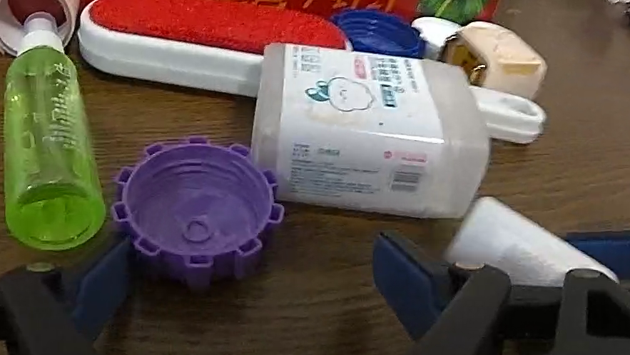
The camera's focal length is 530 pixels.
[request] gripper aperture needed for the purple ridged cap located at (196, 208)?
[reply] 0.047 metres
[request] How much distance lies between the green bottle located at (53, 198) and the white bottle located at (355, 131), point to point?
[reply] 0.098 metres
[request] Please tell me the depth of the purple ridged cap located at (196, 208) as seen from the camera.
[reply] 0.165 metres
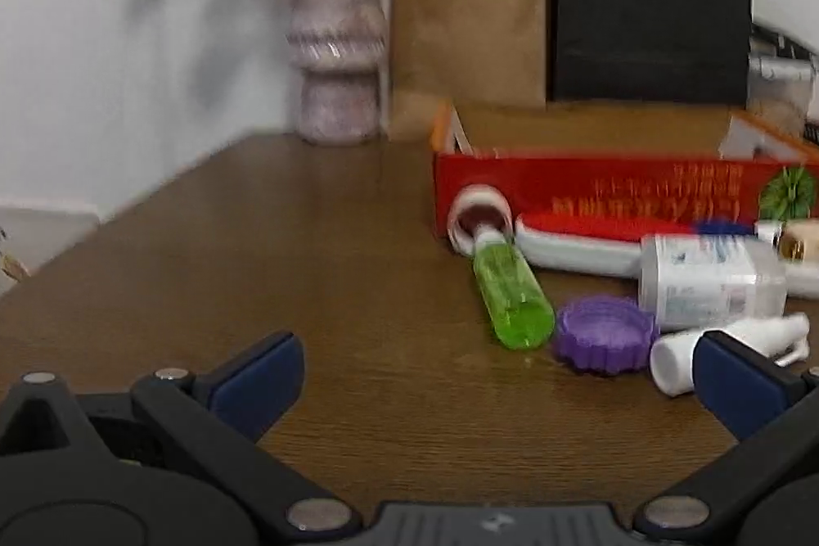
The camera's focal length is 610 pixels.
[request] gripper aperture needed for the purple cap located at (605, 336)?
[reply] 0.050 metres
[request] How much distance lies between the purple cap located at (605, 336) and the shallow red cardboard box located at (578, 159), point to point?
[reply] 0.174 metres
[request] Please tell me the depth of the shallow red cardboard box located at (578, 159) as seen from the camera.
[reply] 0.446 metres
